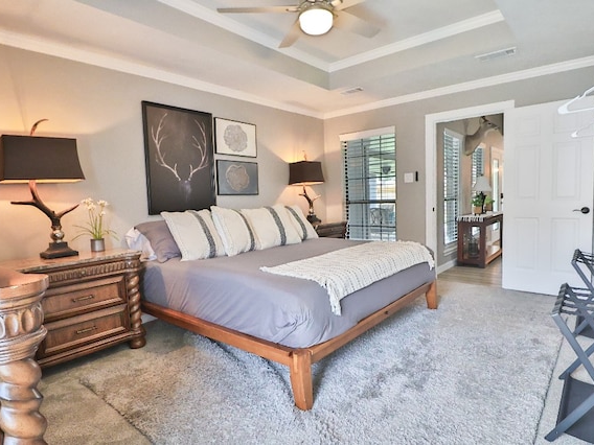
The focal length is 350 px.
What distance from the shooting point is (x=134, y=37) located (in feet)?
8.74

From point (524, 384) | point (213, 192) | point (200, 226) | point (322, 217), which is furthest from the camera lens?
point (322, 217)

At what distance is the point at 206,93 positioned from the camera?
381cm

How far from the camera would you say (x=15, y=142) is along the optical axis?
2374mm

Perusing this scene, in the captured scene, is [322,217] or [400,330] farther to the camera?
[322,217]

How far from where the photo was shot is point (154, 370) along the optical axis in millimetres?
2376

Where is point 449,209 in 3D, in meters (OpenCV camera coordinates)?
(2.36, -0.20, 5.43)

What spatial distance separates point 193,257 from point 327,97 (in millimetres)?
2709

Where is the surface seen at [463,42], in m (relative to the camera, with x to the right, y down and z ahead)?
(1.51, -1.63, 3.16)

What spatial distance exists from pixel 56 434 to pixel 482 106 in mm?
4552

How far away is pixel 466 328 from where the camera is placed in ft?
9.29

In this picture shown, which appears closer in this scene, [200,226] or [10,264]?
[10,264]

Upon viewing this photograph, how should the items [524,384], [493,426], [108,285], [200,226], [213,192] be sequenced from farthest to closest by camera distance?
[213,192] → [200,226] → [108,285] → [524,384] → [493,426]

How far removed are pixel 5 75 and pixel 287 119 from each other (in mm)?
2936

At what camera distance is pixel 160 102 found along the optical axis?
3.43 m

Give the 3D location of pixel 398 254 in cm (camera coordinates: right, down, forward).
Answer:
(82, 25, 281)

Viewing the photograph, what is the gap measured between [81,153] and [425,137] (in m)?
3.71

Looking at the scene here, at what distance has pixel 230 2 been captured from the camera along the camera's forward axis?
275cm

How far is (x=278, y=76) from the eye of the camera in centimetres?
360

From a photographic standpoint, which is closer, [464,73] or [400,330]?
[400,330]

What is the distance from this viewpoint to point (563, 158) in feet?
11.4

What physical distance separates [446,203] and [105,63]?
4.61 metres

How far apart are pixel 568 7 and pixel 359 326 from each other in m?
2.59
